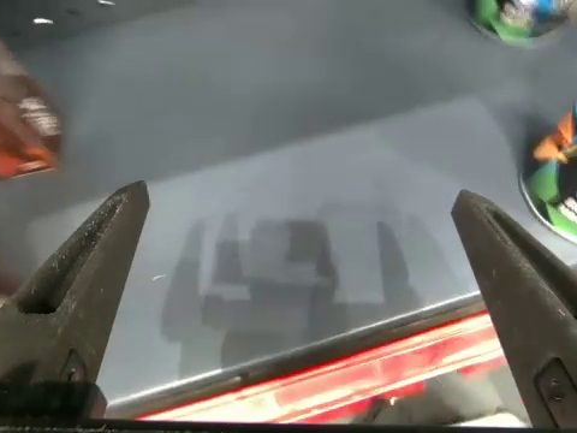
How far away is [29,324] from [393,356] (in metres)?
0.178

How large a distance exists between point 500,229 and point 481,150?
16.7 cm

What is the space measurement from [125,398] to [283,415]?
8.1 centimetres

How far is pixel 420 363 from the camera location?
20.8 cm

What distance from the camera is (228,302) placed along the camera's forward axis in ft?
0.703

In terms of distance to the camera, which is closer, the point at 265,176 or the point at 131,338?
the point at 131,338

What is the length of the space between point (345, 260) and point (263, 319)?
56 mm

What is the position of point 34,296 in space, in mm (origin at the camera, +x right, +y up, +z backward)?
(-52, -16, -76)

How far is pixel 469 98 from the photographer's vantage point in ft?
0.881

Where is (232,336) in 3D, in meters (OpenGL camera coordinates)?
(-0.030, -0.064, -0.206)

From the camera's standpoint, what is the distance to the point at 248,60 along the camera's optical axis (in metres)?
0.292

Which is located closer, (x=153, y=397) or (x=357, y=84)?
(x=153, y=397)

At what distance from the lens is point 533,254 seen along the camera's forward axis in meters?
0.096

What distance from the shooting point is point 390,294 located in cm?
21.3

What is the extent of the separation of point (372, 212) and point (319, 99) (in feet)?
0.302

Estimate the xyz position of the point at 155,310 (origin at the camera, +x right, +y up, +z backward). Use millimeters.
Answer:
(-74, -52, -214)

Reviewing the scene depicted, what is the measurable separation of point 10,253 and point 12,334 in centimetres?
20.5

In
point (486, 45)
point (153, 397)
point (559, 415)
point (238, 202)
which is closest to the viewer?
point (559, 415)

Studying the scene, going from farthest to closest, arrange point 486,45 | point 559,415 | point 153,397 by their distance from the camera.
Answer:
point 486,45 > point 153,397 > point 559,415

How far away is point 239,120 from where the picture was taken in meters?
0.268

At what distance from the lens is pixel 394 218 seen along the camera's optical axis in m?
0.233

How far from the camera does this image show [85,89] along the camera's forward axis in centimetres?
28.7

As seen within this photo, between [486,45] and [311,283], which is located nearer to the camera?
[311,283]
